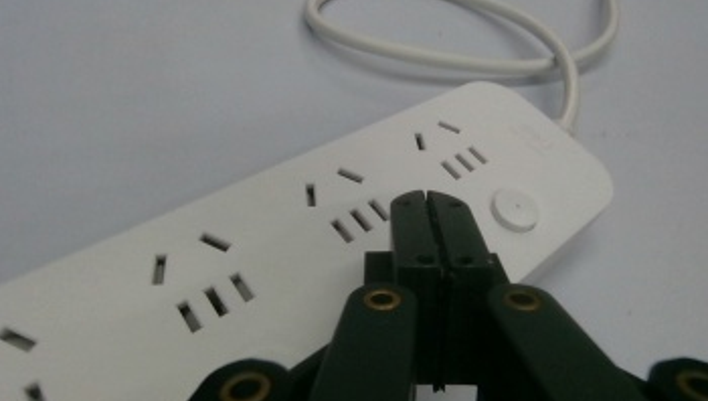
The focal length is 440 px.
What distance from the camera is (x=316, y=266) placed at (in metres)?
0.110

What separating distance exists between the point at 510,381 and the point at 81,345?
0.276 ft

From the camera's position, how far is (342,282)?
0.355ft

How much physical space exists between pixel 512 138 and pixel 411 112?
0.036 meters

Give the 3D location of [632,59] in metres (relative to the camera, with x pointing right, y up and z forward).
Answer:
(0.167, 0.084, 0.253)

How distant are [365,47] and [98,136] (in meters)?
0.115

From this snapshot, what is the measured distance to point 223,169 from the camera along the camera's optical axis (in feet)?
0.531

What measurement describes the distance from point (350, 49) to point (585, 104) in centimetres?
12.3

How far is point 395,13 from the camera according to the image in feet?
0.795

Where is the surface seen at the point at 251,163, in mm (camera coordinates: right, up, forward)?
(-38, 14, 165)

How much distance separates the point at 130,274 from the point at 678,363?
0.106m

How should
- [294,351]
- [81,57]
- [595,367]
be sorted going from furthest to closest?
[81,57]
[294,351]
[595,367]

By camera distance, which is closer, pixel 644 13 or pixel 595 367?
pixel 595 367

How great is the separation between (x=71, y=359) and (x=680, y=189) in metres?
0.232

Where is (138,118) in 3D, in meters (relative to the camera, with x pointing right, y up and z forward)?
(-0.082, 0.031, 0.171)

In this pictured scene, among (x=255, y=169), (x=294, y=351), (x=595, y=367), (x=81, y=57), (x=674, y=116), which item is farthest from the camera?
(x=674, y=116)

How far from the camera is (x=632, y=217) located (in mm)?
175

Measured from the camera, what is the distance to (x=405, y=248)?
0.082m

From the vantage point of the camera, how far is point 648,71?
24.7 centimetres

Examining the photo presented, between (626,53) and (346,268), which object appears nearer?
(346,268)

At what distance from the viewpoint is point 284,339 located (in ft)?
0.322

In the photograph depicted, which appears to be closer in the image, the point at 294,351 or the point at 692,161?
the point at 294,351

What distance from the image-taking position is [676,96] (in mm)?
237
